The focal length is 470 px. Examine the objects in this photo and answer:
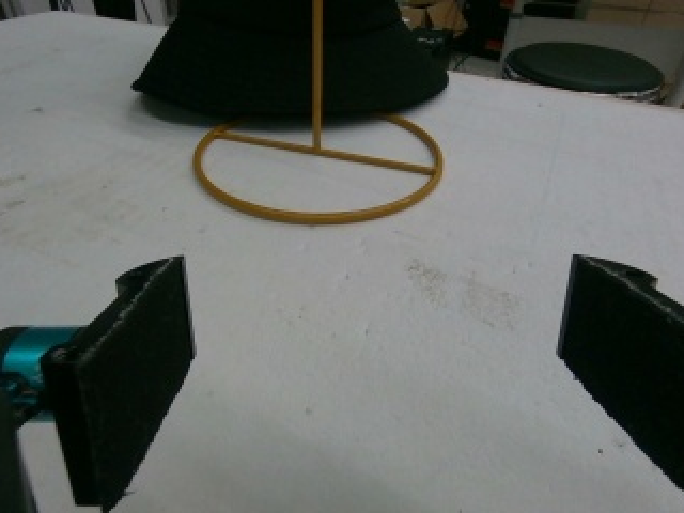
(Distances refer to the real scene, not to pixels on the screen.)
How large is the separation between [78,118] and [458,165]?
0.278m

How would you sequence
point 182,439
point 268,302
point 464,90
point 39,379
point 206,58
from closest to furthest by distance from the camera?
1. point 39,379
2. point 182,439
3. point 268,302
4. point 206,58
5. point 464,90

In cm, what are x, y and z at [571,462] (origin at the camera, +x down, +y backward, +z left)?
(6.4, -14.6, -7.1)

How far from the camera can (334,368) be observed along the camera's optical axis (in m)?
0.170

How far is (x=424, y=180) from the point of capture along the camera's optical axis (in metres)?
0.281

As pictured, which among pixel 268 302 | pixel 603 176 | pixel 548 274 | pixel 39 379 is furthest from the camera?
pixel 603 176

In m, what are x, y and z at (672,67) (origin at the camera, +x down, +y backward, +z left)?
(-0.630, -1.573, -1.099)

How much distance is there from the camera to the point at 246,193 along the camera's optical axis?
0.264 metres

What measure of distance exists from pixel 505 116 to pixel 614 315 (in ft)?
1.021

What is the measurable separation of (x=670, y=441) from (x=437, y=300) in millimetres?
126

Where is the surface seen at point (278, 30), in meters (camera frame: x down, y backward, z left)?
(-0.163, -0.333, 0.046)

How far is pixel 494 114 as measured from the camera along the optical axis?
1.201ft

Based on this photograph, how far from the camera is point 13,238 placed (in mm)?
224

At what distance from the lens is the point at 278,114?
0.319m

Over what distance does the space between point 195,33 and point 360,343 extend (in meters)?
0.271

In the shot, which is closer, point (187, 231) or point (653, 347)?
point (653, 347)

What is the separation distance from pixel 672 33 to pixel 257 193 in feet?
5.938

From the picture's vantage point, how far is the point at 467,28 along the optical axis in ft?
8.378

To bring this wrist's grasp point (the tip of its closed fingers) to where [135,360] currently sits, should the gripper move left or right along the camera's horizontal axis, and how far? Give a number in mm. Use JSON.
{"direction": "left", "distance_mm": 38}

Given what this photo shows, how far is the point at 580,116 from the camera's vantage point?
1.205 ft

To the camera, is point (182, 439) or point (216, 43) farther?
point (216, 43)

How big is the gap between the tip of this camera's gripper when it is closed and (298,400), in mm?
67

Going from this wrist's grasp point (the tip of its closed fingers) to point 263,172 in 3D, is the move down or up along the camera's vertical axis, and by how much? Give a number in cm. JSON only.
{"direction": "up", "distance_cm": 5.8}

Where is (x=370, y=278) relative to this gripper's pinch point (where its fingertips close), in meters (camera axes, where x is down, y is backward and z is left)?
(0.004, -0.097, -0.008)

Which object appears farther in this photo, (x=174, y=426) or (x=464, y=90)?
(x=464, y=90)

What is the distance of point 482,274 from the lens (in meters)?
0.215

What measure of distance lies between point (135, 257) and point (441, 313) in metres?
0.142
